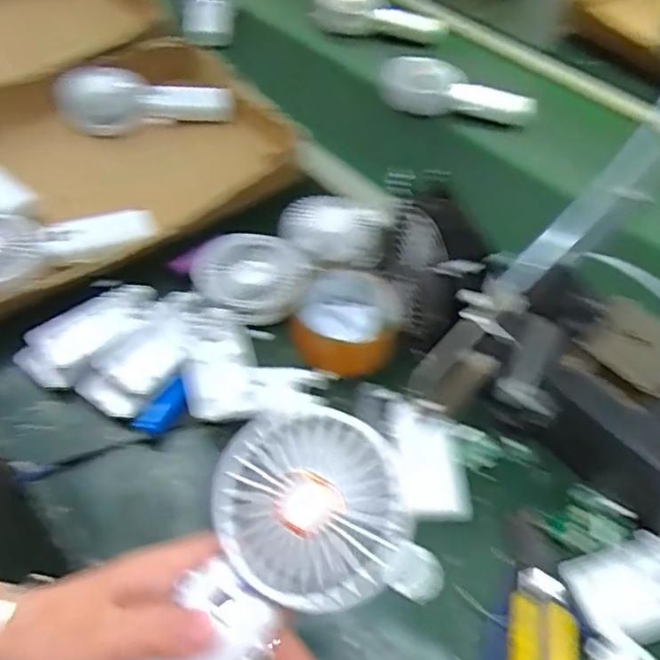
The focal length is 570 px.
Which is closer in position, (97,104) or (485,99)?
(97,104)

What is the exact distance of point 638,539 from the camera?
16.02 inches

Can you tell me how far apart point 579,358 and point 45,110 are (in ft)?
2.083

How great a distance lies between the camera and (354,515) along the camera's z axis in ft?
0.851

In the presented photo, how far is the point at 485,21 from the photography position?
3.293 feet

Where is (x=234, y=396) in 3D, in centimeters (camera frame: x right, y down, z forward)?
(-7.9, 5.4, 47.3)

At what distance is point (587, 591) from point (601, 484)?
0.085 meters

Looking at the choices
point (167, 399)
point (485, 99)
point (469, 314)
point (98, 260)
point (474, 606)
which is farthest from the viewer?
point (485, 99)

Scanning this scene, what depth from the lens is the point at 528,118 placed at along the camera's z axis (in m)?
0.765

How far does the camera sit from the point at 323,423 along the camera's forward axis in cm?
27.4

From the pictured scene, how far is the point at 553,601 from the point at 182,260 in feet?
1.323

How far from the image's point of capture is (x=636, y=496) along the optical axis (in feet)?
1.391

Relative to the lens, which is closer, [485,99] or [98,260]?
[98,260]

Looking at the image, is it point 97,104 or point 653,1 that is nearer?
point 97,104

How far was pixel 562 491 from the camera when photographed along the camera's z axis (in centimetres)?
43.3

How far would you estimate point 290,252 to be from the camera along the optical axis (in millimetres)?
538

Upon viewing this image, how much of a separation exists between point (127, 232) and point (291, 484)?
0.358 m

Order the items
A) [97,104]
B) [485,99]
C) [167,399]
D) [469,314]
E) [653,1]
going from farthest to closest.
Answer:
1. [653,1]
2. [485,99]
3. [97,104]
4. [167,399]
5. [469,314]

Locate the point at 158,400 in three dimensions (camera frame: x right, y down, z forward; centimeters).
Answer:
(-13.5, 5.6, 45.4)

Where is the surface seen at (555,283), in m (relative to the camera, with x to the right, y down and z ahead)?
(0.130, -0.027, 0.326)

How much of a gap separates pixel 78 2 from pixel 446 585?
2.882ft

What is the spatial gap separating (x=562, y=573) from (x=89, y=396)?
370 mm

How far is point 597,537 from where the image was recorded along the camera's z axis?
15.95 inches
